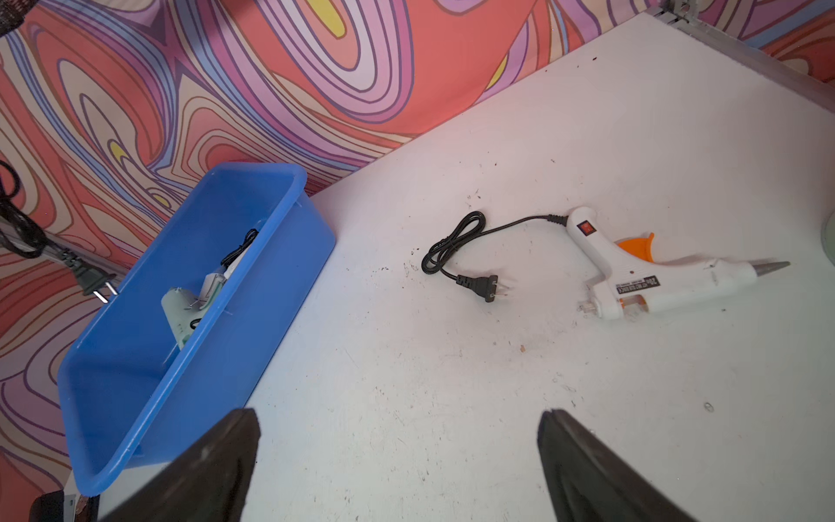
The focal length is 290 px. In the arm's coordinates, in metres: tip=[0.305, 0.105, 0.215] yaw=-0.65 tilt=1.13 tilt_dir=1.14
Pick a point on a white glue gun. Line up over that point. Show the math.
White glue gun: at (669, 279)
Going straight down, the gripper lands at: (509, 463)
Error right in the picture: about 0.155 m
Error up in the picture: about 0.117 m
Picture right, in the arm's axes = (cos(yaw), sin(yaw)) = (cos(-0.65), sin(-0.65)) = (0.796, -0.605)
Picture up, in the arm's axes = (-sin(yaw), cos(yaw)) = (0.605, 0.796)
Move = error right * picture right + error up * picture up = 0.155 * (0.796, -0.605) + 0.117 * (0.605, 0.796) = (0.194, -0.001) m
New position = tip + move = (0.305, 0.105) + (0.194, -0.001) = (0.499, 0.104) m
Distance to move = sqrt(0.194^2 + (-0.001)^2) = 0.194 m
Lined up before moving (within 0.02 m)? 0.194 >= 0.02, so no
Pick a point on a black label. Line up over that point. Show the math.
Black label: at (638, 285)
Going straight down, the gripper lands at: (509, 463)
Error right in the picture: about 0.134 m
Error up in the picture: about 0.117 m
Picture right, in the arm's axes = (cos(yaw), sin(yaw)) = (cos(-0.65), sin(-0.65)) = (0.796, -0.605)
Picture up, in the arm's axes = (-sin(yaw), cos(yaw)) = (0.605, 0.796)
Move = error right * picture right + error up * picture up = 0.134 * (0.796, -0.605) + 0.117 * (0.605, 0.796) = (0.177, 0.012) m
New position = tip + move = (0.305, 0.105) + (0.177, 0.012) = (0.482, 0.117) m
Distance to move = sqrt(0.177^2 + 0.012^2) = 0.177 m
Lined up before moving (within 0.02 m)? 0.177 >= 0.02, so no
